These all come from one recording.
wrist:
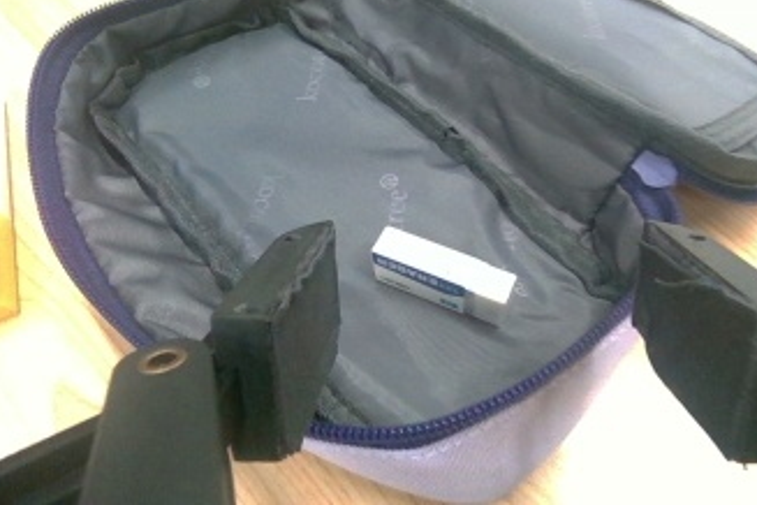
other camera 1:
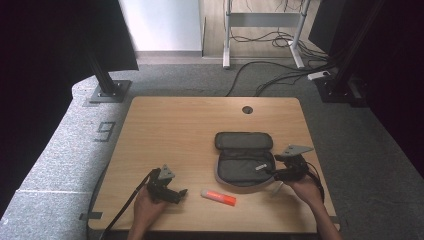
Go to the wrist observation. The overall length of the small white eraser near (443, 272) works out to 0.043 meters.
